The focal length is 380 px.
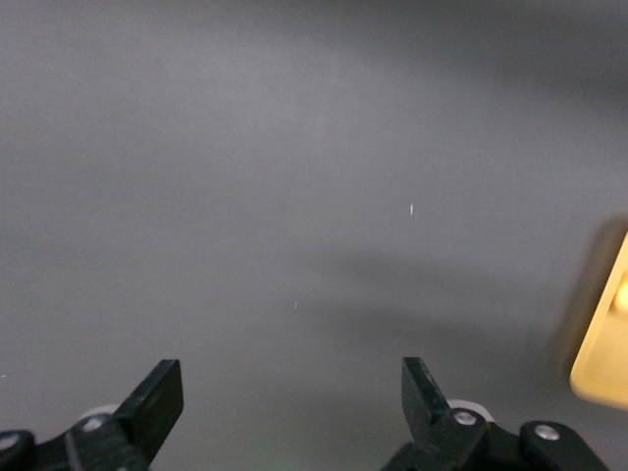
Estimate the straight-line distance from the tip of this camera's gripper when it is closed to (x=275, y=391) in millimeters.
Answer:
483

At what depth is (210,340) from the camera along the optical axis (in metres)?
0.60

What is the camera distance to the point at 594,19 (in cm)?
46.5

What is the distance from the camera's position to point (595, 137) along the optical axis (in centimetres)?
49.1

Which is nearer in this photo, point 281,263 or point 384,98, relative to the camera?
point 384,98

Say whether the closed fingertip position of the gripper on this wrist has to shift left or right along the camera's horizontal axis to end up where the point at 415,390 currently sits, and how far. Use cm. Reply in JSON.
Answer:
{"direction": "right", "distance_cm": 4.4}

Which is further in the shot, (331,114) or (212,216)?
(212,216)

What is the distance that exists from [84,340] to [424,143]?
0.61 m

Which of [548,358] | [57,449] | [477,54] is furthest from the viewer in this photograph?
[548,358]

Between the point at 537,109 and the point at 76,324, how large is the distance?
0.76 m

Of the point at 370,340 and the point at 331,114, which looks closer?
the point at 331,114

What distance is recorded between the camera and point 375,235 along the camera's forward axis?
543mm

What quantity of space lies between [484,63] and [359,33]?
6.50 inches

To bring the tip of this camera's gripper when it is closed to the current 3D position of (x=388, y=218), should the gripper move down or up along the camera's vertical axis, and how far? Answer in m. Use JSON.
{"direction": "up", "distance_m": 0.092}

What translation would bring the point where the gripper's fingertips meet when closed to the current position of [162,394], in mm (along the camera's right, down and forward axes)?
(-44, -8, -32)

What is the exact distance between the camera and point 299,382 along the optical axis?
601 mm

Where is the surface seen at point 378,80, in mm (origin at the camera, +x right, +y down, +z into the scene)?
(81, -210, 501)

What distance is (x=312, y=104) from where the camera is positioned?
1.688 feet

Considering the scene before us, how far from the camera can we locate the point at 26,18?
1.723 feet

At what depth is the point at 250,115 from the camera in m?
0.52

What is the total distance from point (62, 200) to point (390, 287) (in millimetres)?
512

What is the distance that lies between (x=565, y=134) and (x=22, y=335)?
0.88 meters

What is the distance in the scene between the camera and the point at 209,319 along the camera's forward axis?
59.3cm

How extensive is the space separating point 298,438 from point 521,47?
2.149 feet

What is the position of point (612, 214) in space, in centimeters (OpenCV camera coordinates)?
(39.9, -3.4, 50.8)

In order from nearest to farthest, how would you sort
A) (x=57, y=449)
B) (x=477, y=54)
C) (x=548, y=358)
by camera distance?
(x=57, y=449), (x=477, y=54), (x=548, y=358)

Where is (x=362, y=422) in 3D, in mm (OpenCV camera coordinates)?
(73, 292, 605)
